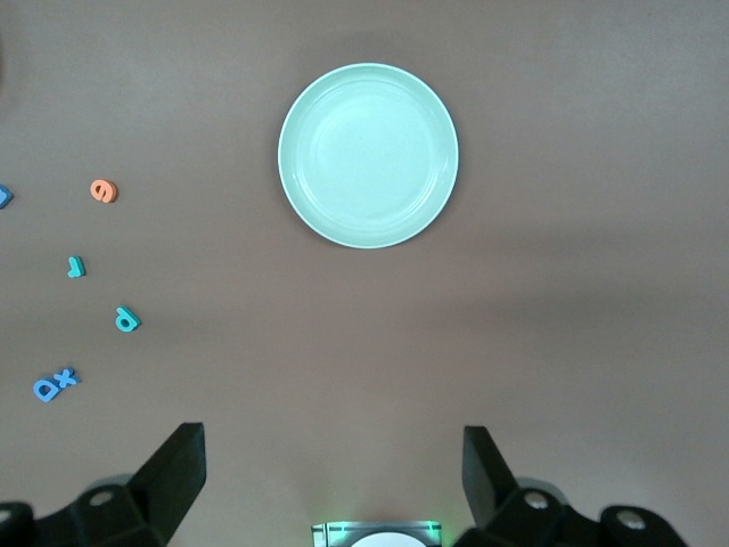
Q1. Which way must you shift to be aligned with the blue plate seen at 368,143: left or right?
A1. I'm going with right.

